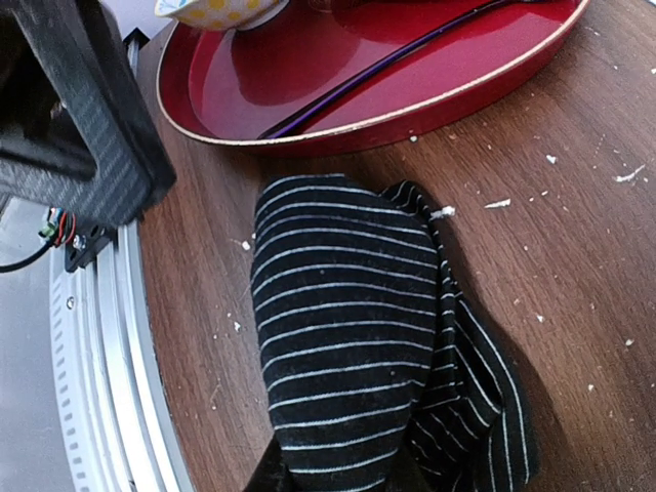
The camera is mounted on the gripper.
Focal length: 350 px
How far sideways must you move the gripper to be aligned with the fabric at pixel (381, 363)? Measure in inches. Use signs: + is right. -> +0.4
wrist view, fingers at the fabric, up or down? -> up
